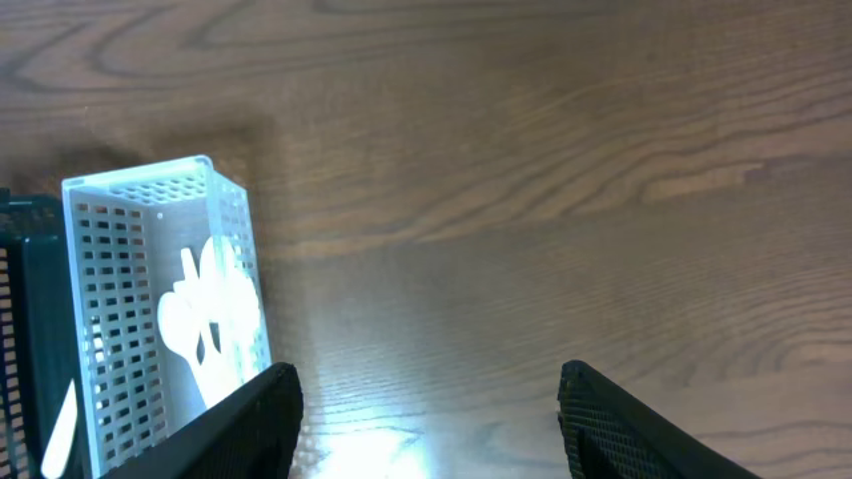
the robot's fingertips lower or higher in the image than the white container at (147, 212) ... lower
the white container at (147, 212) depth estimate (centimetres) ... 42.1
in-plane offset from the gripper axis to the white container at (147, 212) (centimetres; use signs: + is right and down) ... (-27.2, 8.1)
